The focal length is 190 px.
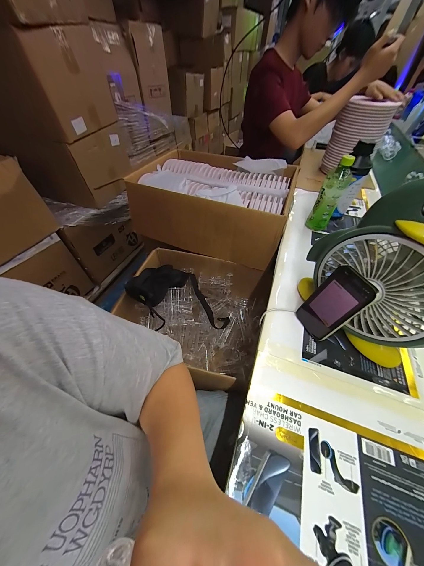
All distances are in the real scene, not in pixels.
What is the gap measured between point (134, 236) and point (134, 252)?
0.133m

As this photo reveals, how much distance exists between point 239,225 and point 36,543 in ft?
2.213

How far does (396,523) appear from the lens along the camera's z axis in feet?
0.818

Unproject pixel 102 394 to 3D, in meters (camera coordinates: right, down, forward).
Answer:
(-0.111, 0.112, 0.197)

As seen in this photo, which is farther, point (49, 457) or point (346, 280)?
point (346, 280)

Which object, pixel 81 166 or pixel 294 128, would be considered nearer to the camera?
pixel 294 128

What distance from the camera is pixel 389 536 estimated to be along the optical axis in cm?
24.3

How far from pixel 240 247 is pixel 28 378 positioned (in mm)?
646

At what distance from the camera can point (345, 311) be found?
0.341 metres

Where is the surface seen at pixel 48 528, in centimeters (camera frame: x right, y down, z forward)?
(-12.9, 19.4, 15.4)

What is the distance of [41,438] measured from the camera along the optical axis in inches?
5.80

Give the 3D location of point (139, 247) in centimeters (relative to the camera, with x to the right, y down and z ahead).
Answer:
(-53.5, -26.3, 143.7)

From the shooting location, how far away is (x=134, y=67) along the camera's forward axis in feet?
3.688

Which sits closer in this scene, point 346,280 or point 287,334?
point 346,280

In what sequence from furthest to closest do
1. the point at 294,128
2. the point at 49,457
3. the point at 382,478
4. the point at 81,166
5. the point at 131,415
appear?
the point at 81,166
the point at 294,128
the point at 382,478
the point at 131,415
the point at 49,457

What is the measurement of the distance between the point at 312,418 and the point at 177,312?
0.530m

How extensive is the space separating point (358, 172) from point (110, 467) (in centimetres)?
80.4

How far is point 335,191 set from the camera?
0.538m

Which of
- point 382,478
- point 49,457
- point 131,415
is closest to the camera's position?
point 49,457

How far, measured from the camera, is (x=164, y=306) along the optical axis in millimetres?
719

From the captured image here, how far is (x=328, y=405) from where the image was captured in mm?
329

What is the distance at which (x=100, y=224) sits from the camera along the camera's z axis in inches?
44.76

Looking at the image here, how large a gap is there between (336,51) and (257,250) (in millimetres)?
1466
